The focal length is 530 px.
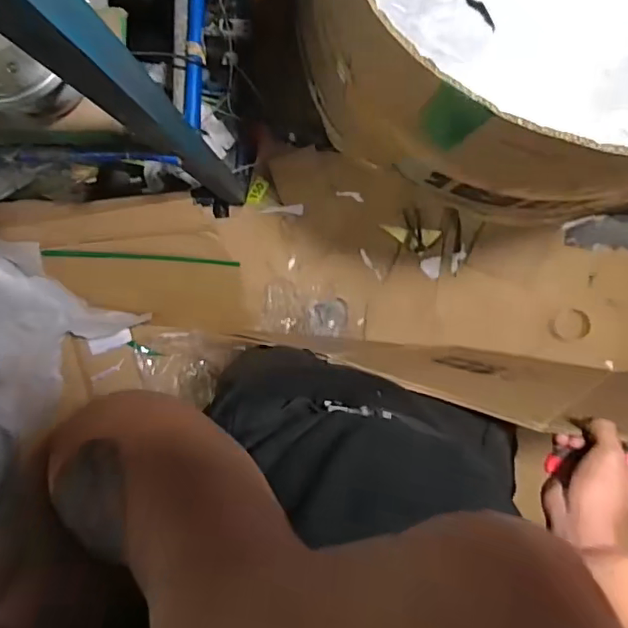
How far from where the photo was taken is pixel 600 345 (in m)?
1.517

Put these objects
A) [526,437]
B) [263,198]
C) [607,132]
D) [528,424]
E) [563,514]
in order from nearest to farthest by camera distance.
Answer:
[607,132]
[563,514]
[528,424]
[526,437]
[263,198]

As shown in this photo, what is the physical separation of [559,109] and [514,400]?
430mm

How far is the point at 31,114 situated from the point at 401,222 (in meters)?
1.026

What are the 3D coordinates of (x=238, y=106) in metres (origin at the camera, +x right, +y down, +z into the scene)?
(-0.197, -0.540, 1.274)

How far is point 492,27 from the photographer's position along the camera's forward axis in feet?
1.534

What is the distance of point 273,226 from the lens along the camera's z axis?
1463 mm

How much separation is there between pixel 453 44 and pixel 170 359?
3.839ft

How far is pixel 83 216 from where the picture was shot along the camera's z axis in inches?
49.47

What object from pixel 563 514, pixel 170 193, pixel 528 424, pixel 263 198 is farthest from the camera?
pixel 263 198

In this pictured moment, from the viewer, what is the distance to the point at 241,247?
144.7cm

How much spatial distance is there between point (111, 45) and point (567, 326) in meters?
1.315

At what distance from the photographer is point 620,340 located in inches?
59.95

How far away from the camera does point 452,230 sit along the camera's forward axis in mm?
1485

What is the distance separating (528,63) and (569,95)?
4.4 centimetres

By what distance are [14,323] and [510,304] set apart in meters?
1.385

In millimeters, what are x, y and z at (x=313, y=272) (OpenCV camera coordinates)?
(-12, -131, 1486)

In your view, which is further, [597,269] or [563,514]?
[597,269]

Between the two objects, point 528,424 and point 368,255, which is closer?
point 528,424

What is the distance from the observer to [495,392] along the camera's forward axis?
80.5 cm

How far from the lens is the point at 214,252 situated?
1322 mm

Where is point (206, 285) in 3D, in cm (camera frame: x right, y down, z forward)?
(-31.6, -9.5, 148.2)
